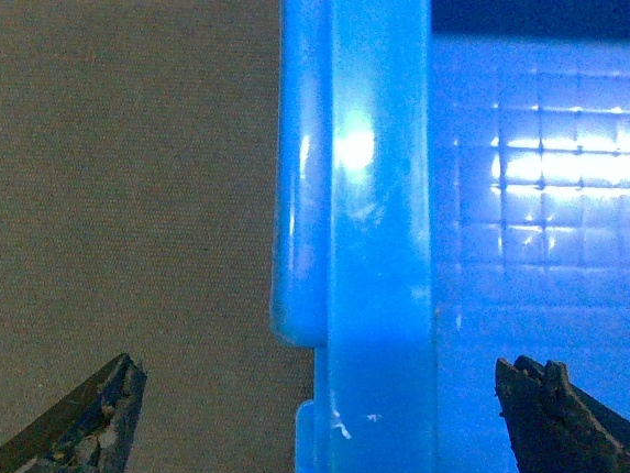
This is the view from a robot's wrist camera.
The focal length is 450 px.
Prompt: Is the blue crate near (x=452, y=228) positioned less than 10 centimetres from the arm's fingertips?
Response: No

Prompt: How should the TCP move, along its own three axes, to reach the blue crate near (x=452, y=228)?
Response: Right by 7.6 centimetres, down by 2.5 centimetres, forward by 13.3 centimetres

